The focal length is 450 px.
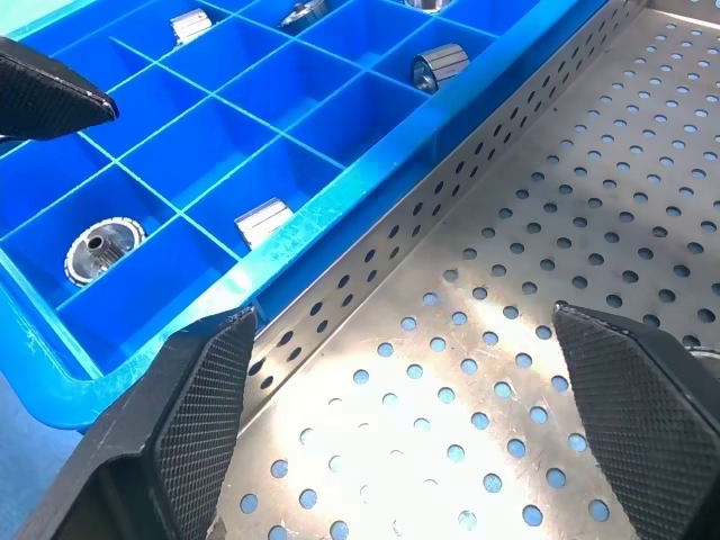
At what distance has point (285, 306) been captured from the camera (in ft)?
0.54

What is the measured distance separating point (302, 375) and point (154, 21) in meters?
0.25

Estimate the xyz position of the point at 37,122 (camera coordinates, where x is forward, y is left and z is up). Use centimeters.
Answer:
(13.3, 9.6, 4.5)

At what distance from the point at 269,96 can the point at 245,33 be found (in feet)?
0.17

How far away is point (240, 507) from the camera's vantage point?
0.555ft

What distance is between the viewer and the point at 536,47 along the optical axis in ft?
0.74

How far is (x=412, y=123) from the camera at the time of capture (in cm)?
18.8

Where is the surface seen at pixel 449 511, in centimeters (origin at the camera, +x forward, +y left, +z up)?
(16.4, -3.6, -9.0)

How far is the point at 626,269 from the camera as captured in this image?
216mm

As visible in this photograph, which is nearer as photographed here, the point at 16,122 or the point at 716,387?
the point at 716,387

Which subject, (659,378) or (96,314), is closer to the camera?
(659,378)

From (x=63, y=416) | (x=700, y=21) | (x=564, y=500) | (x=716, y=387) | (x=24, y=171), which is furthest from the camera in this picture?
(x=700, y=21)

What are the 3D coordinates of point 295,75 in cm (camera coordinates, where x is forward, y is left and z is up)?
(26.5, 3.5, 11.6)

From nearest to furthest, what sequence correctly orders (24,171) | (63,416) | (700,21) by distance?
(63,416) → (24,171) → (700,21)

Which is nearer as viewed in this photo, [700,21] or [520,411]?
[520,411]

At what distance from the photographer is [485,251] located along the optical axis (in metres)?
0.23

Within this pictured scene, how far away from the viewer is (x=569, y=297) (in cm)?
21.0

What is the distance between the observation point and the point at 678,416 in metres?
0.06

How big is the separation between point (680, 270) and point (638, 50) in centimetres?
17.9

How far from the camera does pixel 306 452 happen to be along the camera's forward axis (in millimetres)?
179

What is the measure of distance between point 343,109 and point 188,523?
0.21 m

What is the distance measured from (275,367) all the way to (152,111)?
0.18 m

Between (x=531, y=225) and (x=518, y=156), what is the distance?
0.05 meters
